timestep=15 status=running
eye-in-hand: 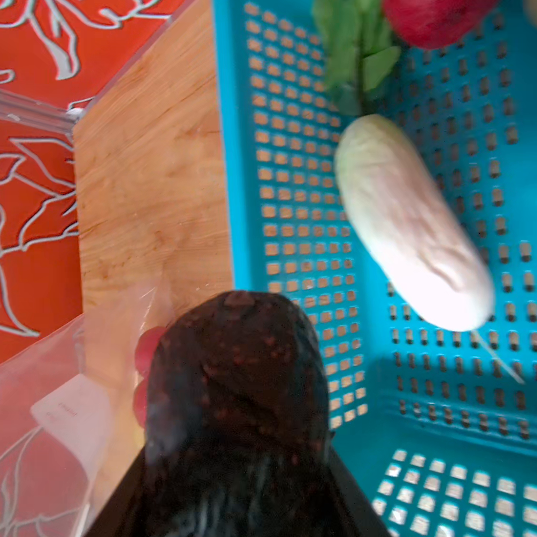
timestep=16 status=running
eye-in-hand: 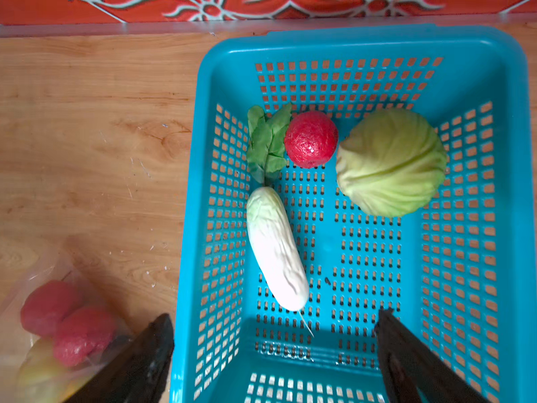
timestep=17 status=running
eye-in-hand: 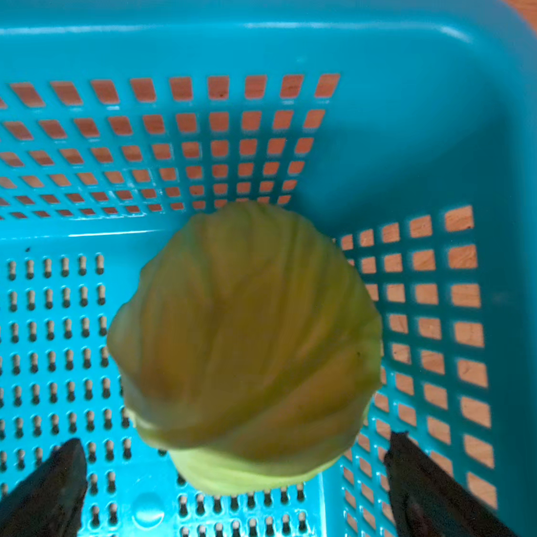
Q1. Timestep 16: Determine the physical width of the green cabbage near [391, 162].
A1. 9.3 centimeters

